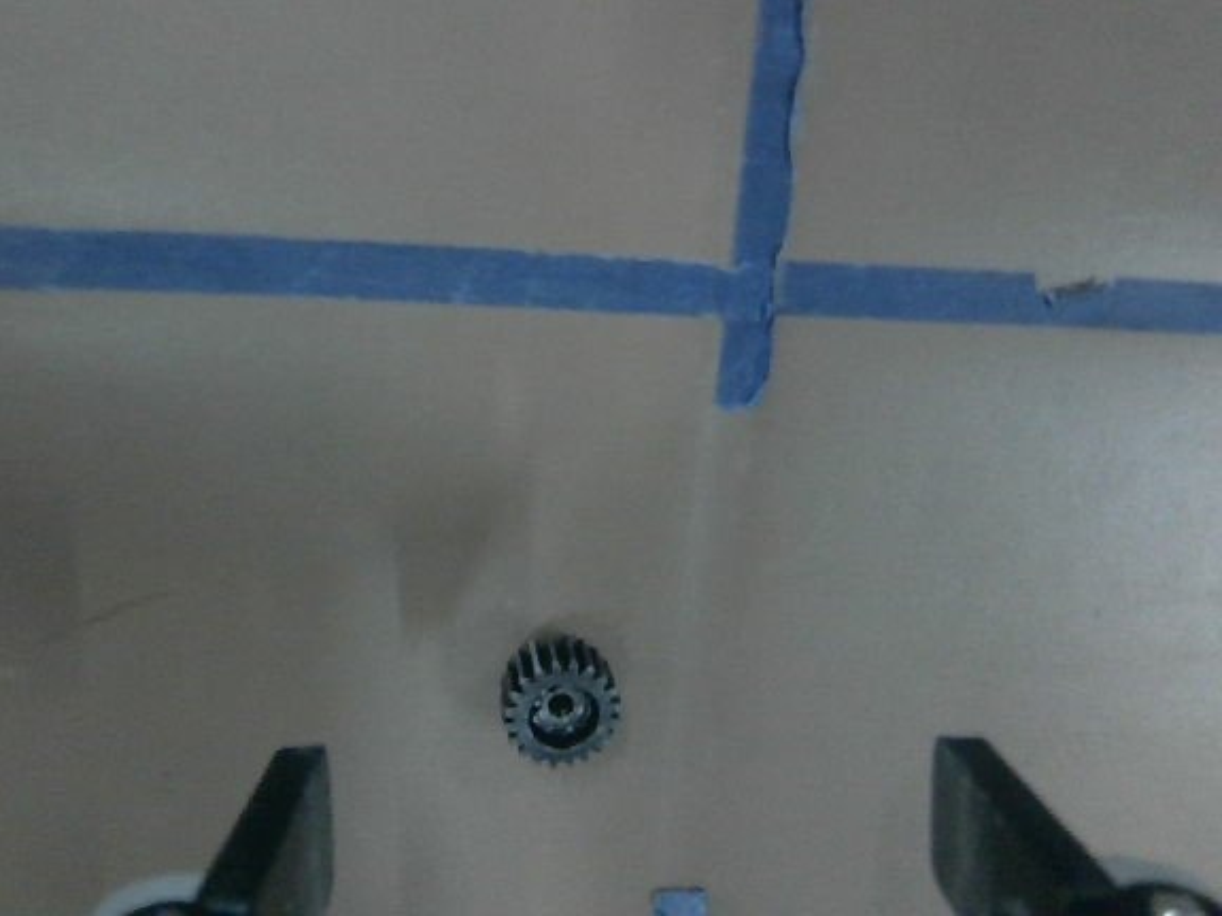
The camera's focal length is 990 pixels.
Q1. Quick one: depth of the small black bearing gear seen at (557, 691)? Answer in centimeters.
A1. I'd estimate 18.3 cm.

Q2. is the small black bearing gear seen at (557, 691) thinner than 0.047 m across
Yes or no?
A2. yes

